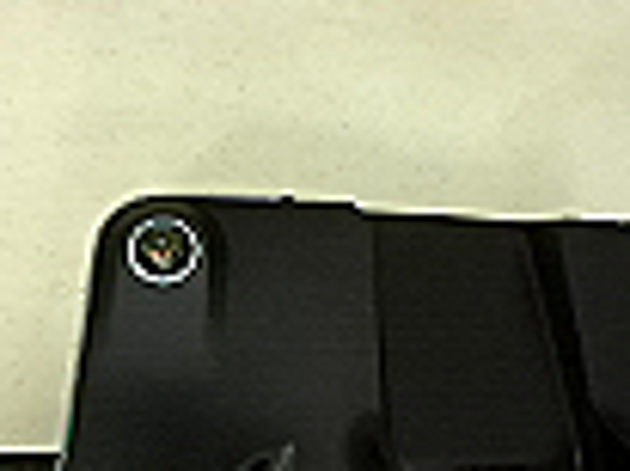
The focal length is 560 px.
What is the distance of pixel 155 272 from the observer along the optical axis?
1.458 ft

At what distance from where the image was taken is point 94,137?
2.518 ft

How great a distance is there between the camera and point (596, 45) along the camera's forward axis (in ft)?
3.163

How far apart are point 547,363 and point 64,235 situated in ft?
1.933

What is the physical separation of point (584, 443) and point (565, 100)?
2.140ft

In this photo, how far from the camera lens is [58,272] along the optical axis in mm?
719

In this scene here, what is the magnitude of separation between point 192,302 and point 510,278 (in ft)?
0.995

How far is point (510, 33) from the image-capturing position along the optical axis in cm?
93.7

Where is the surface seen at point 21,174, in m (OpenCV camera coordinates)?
(-0.367, -0.077, 0.743)

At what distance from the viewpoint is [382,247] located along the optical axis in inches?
20.64

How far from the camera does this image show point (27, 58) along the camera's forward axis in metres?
0.783

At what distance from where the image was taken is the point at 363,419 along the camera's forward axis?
42.6 cm

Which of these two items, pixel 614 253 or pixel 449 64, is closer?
pixel 614 253

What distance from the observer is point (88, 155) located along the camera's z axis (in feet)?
2.492

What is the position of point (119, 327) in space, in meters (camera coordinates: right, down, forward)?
(-0.146, 0.069, 0.434)

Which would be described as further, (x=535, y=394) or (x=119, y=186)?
(x=119, y=186)

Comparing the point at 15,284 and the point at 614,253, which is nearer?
the point at 614,253

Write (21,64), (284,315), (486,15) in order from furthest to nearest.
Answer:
1. (486,15)
2. (21,64)
3. (284,315)

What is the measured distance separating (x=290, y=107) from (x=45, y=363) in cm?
46.2

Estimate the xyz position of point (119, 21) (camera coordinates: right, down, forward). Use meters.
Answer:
(-0.273, -0.302, 0.817)

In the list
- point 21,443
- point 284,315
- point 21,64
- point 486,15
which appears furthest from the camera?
point 486,15

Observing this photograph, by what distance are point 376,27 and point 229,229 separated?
1.848 feet

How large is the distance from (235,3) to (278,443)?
67.8 centimetres
